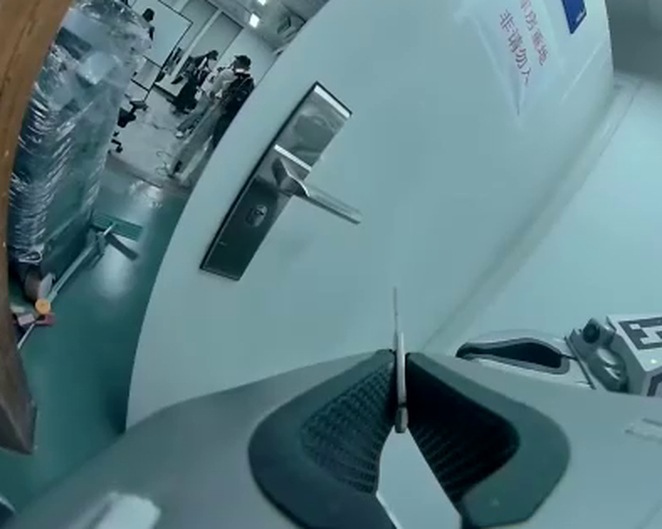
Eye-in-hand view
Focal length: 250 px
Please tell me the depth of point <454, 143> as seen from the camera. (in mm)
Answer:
402 mm
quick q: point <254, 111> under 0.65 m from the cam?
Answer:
Yep
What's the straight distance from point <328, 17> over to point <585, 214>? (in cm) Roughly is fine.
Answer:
88 cm
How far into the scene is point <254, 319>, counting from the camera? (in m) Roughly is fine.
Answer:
0.51 m
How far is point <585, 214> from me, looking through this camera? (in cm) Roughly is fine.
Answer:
53 cm
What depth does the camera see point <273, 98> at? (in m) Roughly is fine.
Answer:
0.29 m
